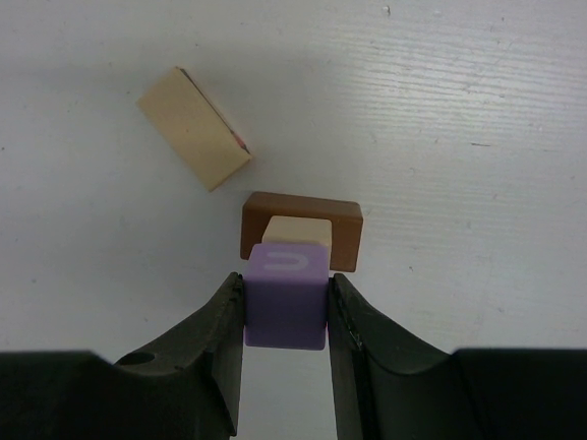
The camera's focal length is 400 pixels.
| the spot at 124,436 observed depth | 5 cm |
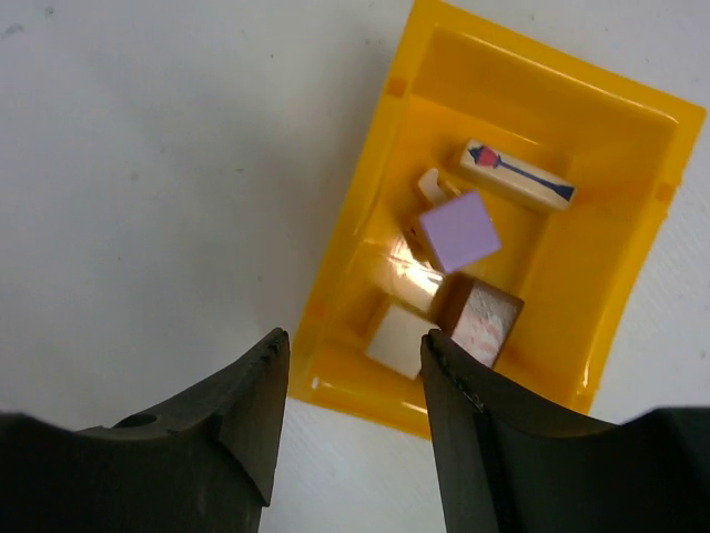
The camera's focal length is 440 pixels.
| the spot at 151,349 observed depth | 24 cm |
